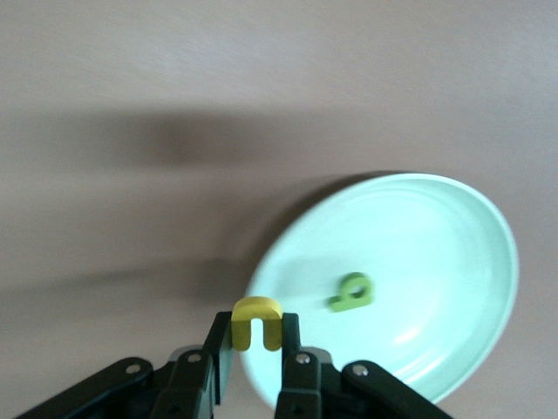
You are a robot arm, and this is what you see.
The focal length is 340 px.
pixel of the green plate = (452,236)
